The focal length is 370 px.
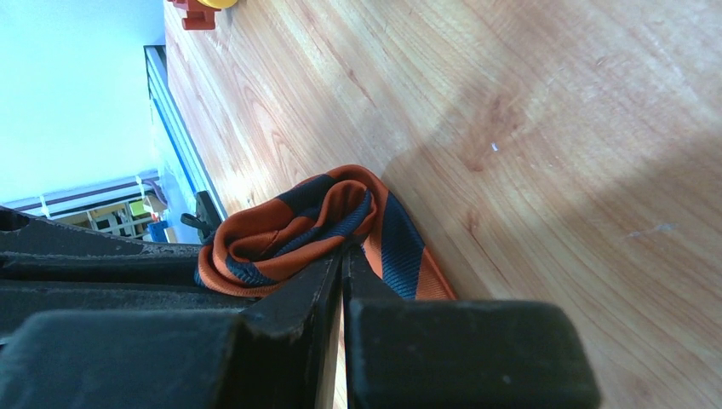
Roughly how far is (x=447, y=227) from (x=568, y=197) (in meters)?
0.04

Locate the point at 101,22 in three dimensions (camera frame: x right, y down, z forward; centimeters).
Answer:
(-29.1, -20.4, 41.1)

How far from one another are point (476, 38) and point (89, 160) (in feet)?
2.18

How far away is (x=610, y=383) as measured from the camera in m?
0.10

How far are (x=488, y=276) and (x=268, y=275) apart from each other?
0.07 meters

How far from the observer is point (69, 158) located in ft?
1.81

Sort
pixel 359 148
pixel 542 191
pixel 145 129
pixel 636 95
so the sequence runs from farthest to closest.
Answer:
pixel 145 129 → pixel 359 148 → pixel 542 191 → pixel 636 95

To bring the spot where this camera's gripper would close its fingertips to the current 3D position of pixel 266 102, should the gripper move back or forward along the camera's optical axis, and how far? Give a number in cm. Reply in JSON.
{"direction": "forward", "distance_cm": 7.4}

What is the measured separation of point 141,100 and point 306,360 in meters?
0.59

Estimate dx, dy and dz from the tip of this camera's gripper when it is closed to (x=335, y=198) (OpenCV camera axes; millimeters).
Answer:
(-2, -20, -10)

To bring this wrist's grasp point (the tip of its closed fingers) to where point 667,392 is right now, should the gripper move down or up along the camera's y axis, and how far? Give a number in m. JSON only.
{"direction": "down", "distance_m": 0.028}

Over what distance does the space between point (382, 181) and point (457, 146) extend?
4.3cm

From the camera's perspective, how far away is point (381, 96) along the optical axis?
0.14m

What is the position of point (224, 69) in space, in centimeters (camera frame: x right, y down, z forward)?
(-9.6, -9.6, 26.4)

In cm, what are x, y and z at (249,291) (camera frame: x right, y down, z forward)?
(-3.4, 2.8, 11.4)

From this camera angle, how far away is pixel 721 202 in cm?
7.0

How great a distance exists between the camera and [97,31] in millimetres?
417

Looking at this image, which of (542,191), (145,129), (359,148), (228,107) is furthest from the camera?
(145,129)

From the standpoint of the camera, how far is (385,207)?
0.480 feet

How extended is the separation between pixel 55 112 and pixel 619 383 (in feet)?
2.04

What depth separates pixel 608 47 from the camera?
0.08 m

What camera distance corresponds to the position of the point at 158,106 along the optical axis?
1.647 ft

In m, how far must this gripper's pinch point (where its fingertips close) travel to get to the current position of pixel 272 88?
0.11

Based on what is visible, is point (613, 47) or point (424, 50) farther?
point (424, 50)

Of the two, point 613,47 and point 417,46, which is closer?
point 613,47

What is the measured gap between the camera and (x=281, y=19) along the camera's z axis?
0.596 feet

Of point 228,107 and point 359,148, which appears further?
point 228,107
